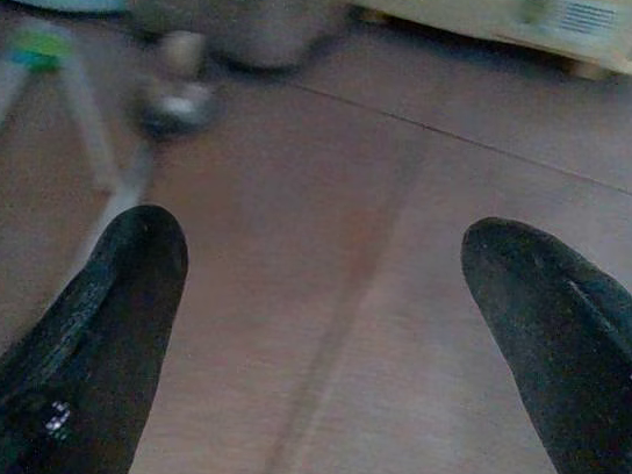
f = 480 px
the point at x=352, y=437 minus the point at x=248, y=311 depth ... -2.3 cm.
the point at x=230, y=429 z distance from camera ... 13.2 cm.
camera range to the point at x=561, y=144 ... 26.3 cm.
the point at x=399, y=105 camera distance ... 26.7 cm.
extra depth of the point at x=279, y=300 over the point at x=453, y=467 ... 3.1 cm.
